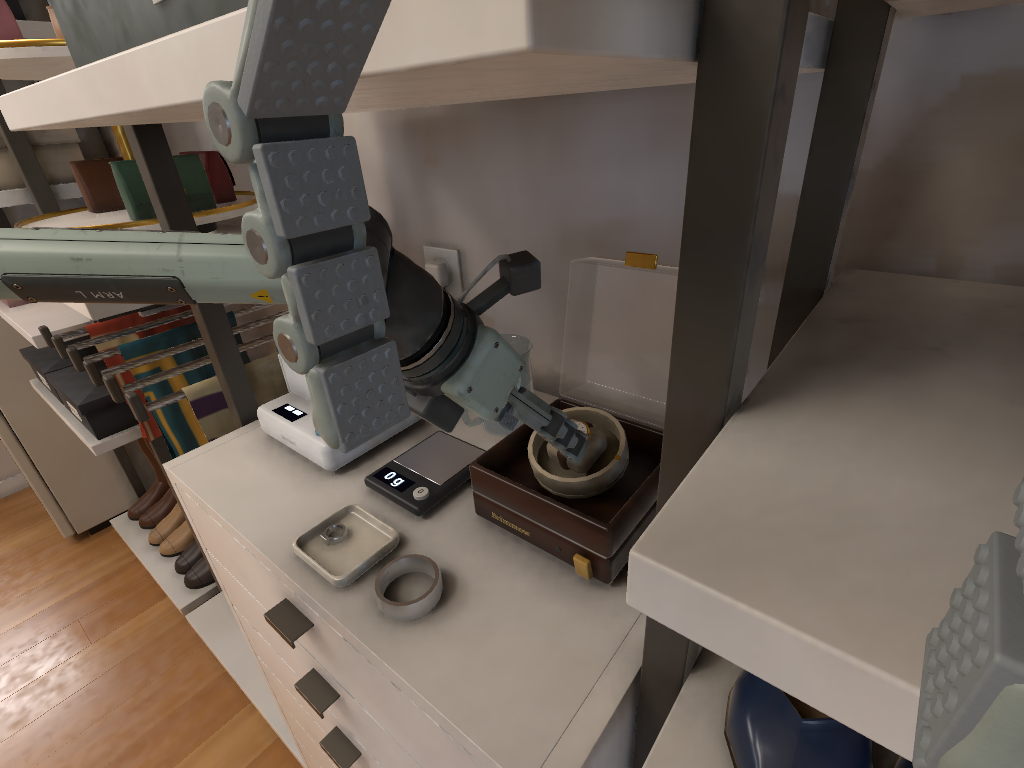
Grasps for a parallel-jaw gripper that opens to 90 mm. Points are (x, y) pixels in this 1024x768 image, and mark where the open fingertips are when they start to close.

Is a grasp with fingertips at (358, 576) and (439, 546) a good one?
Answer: No

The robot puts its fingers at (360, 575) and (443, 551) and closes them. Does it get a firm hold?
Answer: No

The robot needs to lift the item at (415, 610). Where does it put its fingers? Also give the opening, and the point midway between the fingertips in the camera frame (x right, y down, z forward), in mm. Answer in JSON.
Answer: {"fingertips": [[364, 606], [451, 578]], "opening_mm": 82, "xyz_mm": [-97, 195, 480]}

